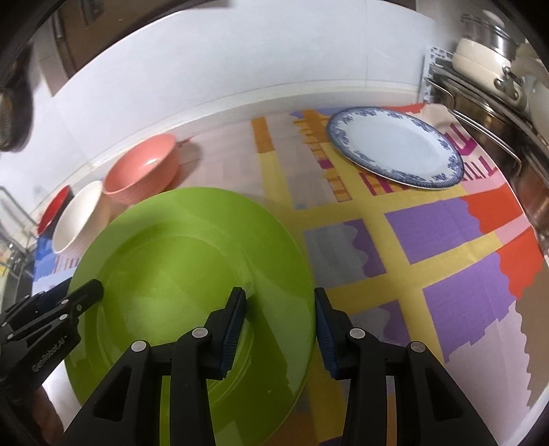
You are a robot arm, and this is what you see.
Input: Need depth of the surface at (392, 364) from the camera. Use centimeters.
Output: 6.2 centimeters
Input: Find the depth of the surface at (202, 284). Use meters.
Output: 0.137 meters
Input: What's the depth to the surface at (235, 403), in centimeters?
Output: 8.0 centimeters
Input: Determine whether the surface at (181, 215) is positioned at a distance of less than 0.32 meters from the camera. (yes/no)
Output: yes
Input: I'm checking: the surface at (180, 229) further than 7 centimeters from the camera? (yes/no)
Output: yes
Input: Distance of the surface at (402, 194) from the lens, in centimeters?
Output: 20.6 centimeters
